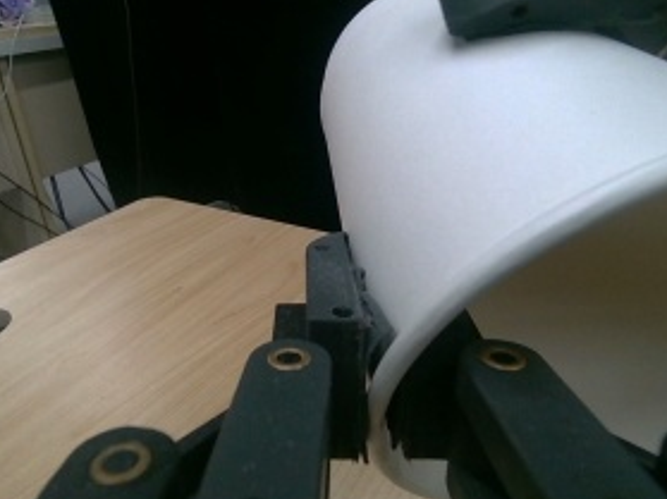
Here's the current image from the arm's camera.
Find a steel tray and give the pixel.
not in the image
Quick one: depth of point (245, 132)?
~135.0 cm
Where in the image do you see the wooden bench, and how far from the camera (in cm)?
(99, 321), 36.7 cm
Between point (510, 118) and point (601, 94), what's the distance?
~1.2 cm
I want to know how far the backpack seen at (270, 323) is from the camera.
backpack not found
